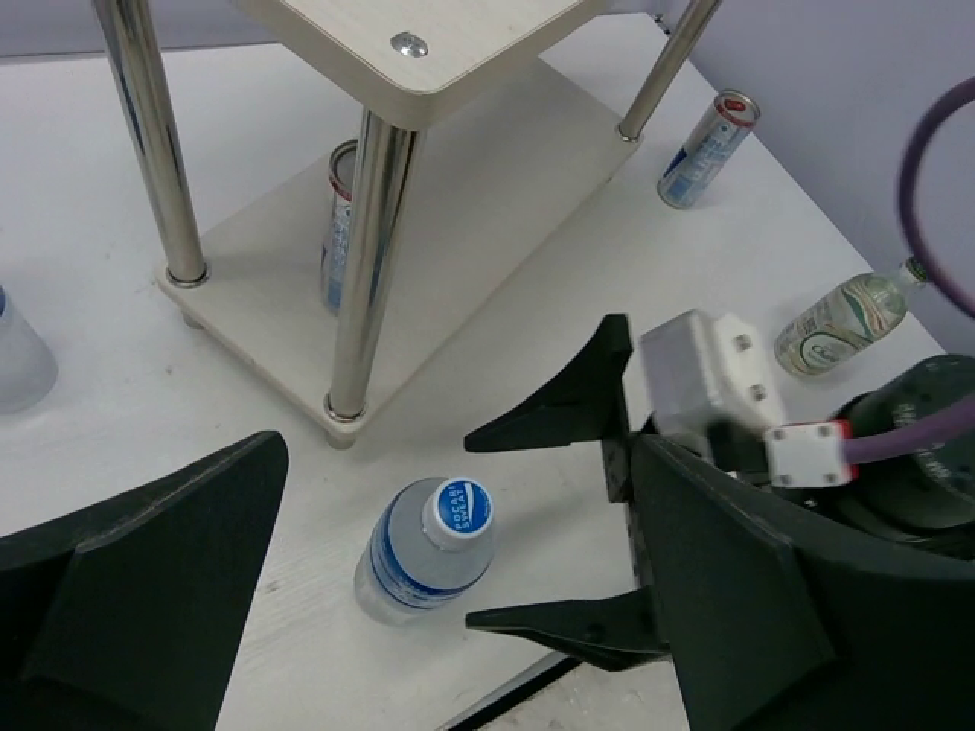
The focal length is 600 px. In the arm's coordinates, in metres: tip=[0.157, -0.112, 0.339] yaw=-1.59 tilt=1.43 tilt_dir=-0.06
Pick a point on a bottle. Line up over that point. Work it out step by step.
Bottle: at (428, 552)
Where the gripper would land: (354, 628)
Offset right in the image ~ 0.020 m
Offset up in the image ~ 0.011 m
Image right, in the arm's axes = (cos(yaw), sin(yaw)) = (cos(-1.59), sin(-1.59)) = (-0.019, -1.000)
Image up, in the arm's axes = (-sin(yaw), cos(yaw)) = (1.000, -0.019)
Move = offset right * image right + offset up * image up = 0.020 * (-0.019, -1.000) + 0.011 * (1.000, -0.019) = (0.011, -0.020) m
Target = tip + move = (0.157, -0.112) + (0.011, -0.020) = (0.168, -0.132) m
Distance to move = sqrt(0.011**2 + (-0.020)**2) = 0.023 m
Lined up before moving (within 0.02 m)? 0.023 >= 0.02, so no
